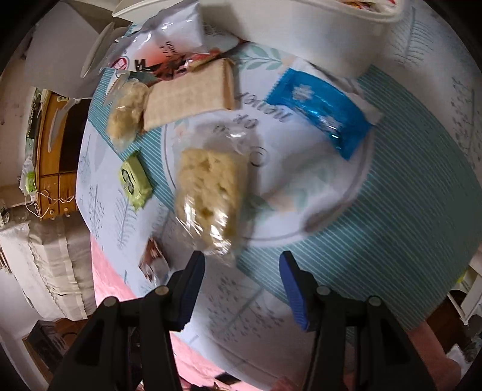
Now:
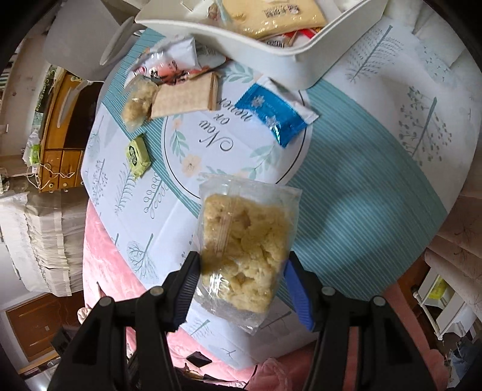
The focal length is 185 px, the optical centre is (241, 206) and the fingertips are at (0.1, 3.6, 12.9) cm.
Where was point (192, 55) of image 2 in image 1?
[197, 28]
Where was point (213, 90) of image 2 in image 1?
[229, 81]
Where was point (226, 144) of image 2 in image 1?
[258, 157]
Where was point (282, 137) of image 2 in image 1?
[344, 144]
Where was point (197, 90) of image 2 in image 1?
[205, 83]
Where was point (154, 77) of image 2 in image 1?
[141, 71]
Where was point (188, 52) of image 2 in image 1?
[190, 24]
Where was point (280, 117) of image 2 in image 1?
[340, 115]
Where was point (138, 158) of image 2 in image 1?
[135, 184]
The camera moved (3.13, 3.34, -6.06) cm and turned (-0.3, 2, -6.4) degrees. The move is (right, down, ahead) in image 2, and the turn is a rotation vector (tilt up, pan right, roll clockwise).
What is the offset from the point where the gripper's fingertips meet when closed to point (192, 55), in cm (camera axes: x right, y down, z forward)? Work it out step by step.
Match in image 1: (197, 28)
Lens distortion: too large to triangulate
Depth ~ 13.4 cm
Right of the camera ~ -4.9 cm
Down from the camera ~ -15.2 cm
From the fingertips = (right, down, depth) - fingertips = (-4.9, -15.2, 13.4) - (0.1, 3.6, 12.9) = (-5.0, -18.8, 0.5) cm
Between the fingers? no
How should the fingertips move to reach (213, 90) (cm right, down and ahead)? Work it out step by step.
Match in image 1: (229, 81)
Lens distortion: too large to triangulate
Depth ~ 19.6 cm
Right of the camera ~ -3.5 cm
Down from the camera ~ -14.6 cm
From the fingertips = (right, down, depth) - fingertips = (-3.5, -14.6, 19.6) - (0.1, 3.6, 12.9) = (-3.6, -18.2, 6.7) cm
Between the fingers? no
